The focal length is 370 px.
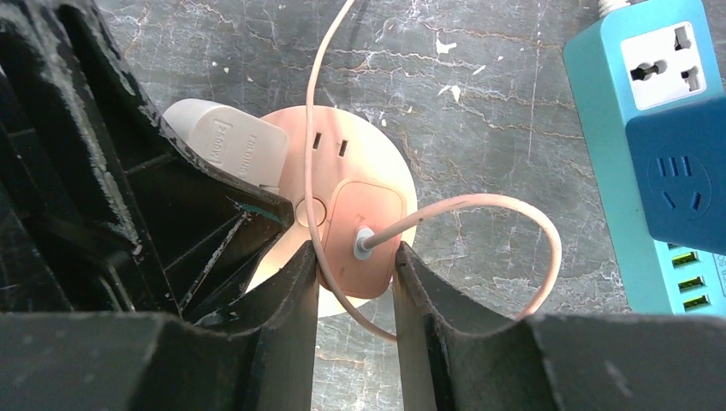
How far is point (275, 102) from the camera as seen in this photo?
0.200 meters

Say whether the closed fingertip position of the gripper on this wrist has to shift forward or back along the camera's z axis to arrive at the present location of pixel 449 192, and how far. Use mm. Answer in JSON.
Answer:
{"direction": "forward", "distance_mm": 53}

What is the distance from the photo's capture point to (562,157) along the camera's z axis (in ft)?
0.663

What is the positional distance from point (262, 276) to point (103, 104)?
11.2cm

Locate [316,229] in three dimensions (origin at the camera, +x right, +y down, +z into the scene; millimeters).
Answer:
(-17, 9, 140)

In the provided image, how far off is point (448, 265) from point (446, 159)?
0.190 feet

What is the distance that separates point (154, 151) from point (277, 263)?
9.5cm

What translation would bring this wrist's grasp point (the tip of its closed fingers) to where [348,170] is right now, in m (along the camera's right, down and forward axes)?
(-0.004, -0.033, 0.022)

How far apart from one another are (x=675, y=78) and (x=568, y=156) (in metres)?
0.055

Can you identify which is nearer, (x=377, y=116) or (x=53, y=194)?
(x=53, y=194)

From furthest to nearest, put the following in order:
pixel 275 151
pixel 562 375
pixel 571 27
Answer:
pixel 571 27 > pixel 275 151 > pixel 562 375

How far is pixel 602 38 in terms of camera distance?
0.170m

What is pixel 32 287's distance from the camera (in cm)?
7.2

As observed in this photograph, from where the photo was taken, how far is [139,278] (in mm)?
83

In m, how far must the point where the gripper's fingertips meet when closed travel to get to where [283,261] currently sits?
0.043

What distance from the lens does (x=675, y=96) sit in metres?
0.170

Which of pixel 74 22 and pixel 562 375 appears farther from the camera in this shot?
pixel 74 22

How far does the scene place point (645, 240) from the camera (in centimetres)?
17.8

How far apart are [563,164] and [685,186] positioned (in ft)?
0.202

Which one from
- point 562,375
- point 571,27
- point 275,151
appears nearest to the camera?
point 562,375

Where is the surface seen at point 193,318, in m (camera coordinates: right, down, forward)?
(-0.049, 0.032, 0.106)

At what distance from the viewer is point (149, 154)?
8.7cm

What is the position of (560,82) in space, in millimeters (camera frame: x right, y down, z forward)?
(108, -68, 200)

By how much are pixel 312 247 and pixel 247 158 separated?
4.6 cm

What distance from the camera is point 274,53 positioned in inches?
7.83

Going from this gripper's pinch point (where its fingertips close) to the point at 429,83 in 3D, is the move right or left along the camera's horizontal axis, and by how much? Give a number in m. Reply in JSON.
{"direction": "right", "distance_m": 0.038}

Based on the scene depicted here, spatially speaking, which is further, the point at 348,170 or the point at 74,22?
the point at 348,170
